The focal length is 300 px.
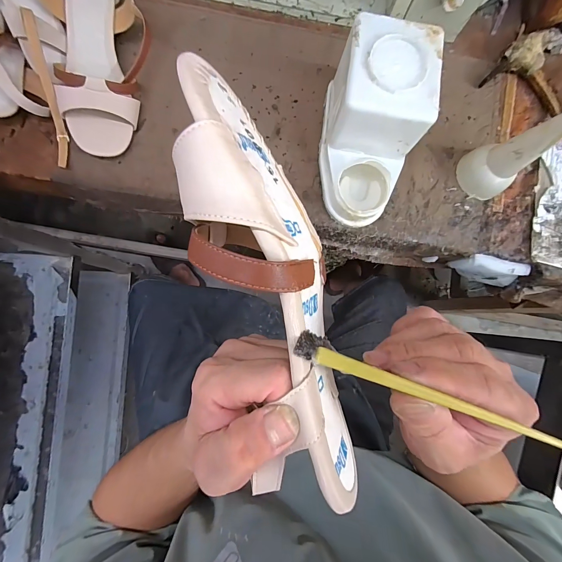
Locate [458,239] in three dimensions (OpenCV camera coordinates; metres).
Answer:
(0.247, -0.058, 0.420)

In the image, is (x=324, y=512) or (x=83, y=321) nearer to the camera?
(x=324, y=512)

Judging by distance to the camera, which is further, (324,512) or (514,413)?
(324,512)

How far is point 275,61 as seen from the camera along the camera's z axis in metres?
0.432

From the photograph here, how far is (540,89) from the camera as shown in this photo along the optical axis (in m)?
0.434

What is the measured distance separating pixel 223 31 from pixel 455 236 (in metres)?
0.440

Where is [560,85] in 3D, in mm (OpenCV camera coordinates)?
(411, -288, 444)

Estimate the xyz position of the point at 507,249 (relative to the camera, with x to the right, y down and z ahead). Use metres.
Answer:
(0.317, -0.044, 0.421)

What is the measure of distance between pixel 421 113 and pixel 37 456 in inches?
33.28

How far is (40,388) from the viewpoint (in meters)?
0.590

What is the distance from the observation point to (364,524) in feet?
0.845

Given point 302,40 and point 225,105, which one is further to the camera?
point 302,40

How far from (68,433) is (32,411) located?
0.316 metres

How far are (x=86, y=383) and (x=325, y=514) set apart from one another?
2.754 ft

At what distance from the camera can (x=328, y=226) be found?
41.2 cm

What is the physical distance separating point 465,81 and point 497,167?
16.8 cm

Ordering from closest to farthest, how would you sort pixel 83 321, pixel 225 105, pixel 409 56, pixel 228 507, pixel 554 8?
pixel 225 105
pixel 228 507
pixel 409 56
pixel 554 8
pixel 83 321

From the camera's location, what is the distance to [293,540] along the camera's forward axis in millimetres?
245

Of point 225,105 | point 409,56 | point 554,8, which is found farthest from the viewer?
point 554,8

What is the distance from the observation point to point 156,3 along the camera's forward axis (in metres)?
0.425

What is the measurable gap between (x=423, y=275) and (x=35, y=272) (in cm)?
113.9

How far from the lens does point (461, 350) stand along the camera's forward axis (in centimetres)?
14.9

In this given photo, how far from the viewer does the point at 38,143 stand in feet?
1.288
